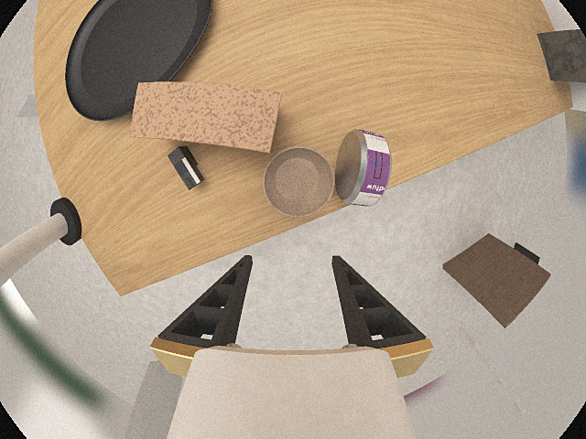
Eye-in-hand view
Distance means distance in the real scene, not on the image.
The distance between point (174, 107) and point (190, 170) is 3.5in.
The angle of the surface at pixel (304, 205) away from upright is 37°.
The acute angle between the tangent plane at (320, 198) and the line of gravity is 33°.
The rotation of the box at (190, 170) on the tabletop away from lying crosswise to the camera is 61°.
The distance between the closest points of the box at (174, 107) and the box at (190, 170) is 0.4in.
